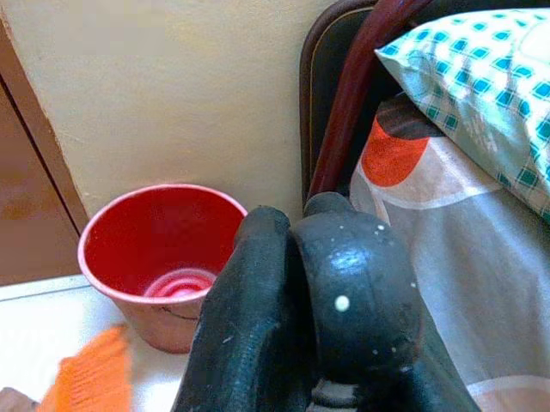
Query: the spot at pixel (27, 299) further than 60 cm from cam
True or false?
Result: True.
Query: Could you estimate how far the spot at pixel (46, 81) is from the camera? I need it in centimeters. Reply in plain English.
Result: It's 49.5 cm away.
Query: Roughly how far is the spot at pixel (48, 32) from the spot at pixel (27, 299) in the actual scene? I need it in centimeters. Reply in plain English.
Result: Close to 59.6 cm.
